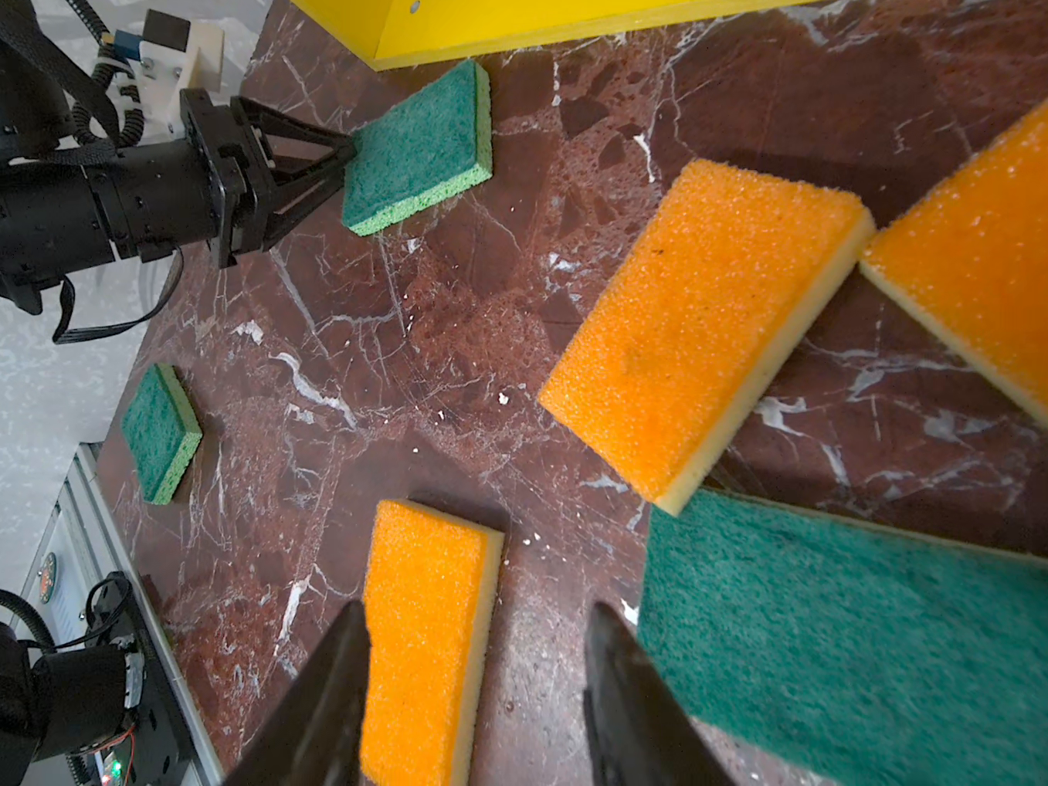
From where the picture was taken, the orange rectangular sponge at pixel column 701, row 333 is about 7 inches away.
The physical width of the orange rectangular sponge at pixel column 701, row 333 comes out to 3 inches.
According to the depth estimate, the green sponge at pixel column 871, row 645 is 6 inches from the camera.
